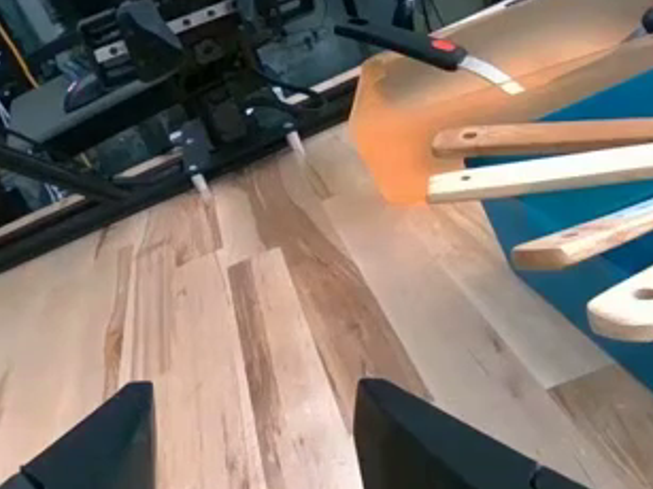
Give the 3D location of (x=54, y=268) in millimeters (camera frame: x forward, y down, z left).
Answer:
(690, 25, 285)

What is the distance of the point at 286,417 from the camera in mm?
362

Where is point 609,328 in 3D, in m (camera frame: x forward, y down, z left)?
(0.230, 0.027, -0.086)

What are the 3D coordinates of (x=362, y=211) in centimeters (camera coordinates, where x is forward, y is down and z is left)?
(55.1, -2.5, -2.6)

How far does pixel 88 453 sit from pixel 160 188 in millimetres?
698

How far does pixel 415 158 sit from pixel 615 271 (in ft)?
0.730

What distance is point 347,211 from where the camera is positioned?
0.561 m

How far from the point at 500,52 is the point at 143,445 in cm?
58.4

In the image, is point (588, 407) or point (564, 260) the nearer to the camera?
point (564, 260)

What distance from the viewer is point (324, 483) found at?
1.023 ft

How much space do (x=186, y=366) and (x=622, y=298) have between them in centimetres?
28.1

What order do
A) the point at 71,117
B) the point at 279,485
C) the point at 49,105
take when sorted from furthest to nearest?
1. the point at 49,105
2. the point at 71,117
3. the point at 279,485

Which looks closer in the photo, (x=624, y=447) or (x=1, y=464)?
(x=624, y=447)

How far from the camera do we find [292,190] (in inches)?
25.32

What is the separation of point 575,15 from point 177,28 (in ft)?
1.054

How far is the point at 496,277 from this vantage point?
0.412 m

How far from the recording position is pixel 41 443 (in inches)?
16.14

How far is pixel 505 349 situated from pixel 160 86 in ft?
2.970

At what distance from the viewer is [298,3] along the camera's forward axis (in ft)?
1.877

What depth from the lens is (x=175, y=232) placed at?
652mm

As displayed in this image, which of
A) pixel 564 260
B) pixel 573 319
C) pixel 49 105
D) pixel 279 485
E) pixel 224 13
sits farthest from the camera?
pixel 49 105

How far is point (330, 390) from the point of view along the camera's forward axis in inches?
14.53

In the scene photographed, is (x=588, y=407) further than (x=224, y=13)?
No
